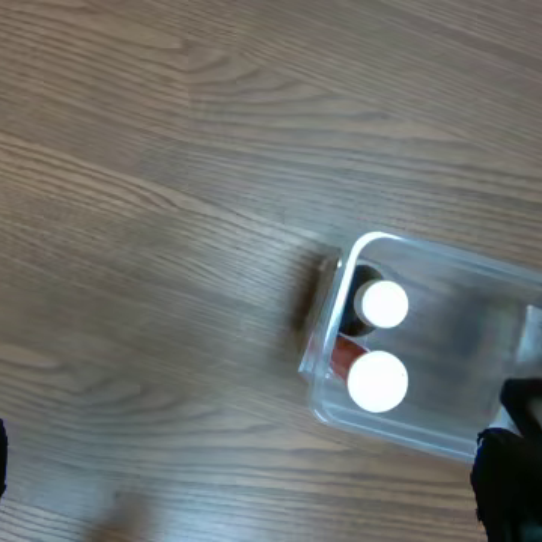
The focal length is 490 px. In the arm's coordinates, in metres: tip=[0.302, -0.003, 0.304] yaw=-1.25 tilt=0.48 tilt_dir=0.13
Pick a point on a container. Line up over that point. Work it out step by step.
Container: pixel (496, 325)
Where the gripper would land: (201, 319)
Offset right in the image ≈ 0.259 m
Offset up in the image ≈ -0.004 m
Image right, in the arm's axes = (cos(yaw), sin(yaw)) = (cos(-1.25), sin(-1.25)) = (0.315, -0.949)
Image up, in the arm's axes = (-sin(yaw), cos(yaw)) = (0.949, 0.315)
Move = offset right × image right + offset up × image up = 0.259 × (0.315, -0.949) + (-0.004) × (0.949, 0.315) = (0.078, -0.247) m
Goal = tip + move = (0.302, -0.003) + (0.078, -0.247) = (0.380, -0.250) m
Distance to move = √(0.078² + (-0.247)²) = 0.259 m
Lined up already (within 0.02 m)? 0.259 ≥ 0.02, so no
